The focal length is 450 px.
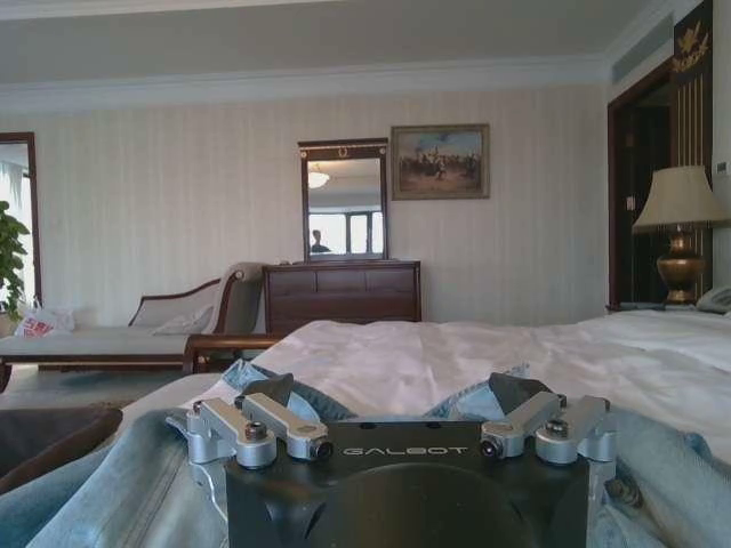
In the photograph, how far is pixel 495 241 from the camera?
372.2 centimetres

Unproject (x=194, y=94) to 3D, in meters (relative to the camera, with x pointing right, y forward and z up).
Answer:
(-1.448, 3.777, 1.568)

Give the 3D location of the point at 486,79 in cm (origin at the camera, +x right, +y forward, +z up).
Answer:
(98.1, 368.7, 165.1)

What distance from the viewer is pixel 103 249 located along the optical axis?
384.9 cm

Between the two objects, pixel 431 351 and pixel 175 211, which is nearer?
pixel 431 351

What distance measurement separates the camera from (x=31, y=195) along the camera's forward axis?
3.86 metres

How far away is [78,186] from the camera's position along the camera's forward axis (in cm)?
384.2

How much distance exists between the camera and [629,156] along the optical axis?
137.44 inches

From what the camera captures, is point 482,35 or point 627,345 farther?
point 482,35

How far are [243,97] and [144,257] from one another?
5.241 feet

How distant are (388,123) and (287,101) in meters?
0.87

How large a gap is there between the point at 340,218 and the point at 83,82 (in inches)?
95.22

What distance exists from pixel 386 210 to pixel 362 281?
0.75m

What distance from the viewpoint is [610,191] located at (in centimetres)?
357.3

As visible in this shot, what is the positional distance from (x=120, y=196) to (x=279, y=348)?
3279 mm

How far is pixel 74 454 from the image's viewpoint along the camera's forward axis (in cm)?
53.9

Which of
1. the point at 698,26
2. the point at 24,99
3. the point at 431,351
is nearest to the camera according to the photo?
the point at 431,351

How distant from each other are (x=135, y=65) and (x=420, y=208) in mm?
2494

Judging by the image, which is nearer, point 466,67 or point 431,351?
point 431,351

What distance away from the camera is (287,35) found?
313.3 centimetres

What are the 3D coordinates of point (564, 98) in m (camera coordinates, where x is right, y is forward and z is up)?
(1.622, 3.666, 1.486)

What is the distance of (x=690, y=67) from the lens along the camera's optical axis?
2598 mm

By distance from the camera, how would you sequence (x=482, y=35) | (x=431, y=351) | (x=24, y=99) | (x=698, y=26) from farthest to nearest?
(x=24, y=99)
(x=482, y=35)
(x=698, y=26)
(x=431, y=351)
